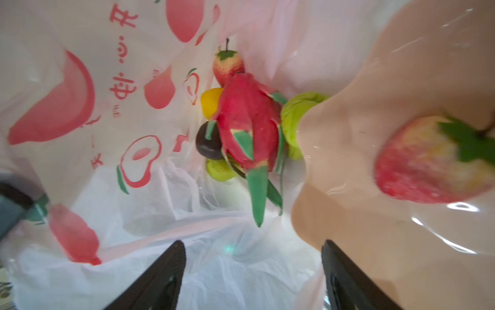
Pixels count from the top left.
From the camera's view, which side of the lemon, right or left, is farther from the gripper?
Left.

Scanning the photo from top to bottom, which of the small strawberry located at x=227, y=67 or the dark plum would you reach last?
The dark plum.

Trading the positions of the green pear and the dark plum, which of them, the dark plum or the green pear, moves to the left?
The green pear.

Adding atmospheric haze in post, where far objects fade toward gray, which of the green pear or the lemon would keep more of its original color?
The green pear.

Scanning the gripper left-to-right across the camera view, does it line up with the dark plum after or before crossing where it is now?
Before.

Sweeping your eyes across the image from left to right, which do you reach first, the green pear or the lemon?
The lemon.

